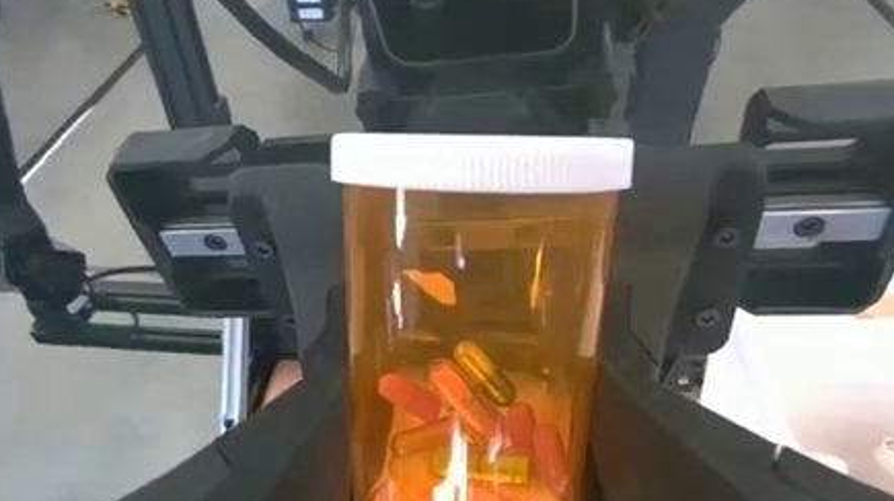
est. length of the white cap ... 4 cm.
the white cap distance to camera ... 9 cm.
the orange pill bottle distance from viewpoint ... 9 cm.
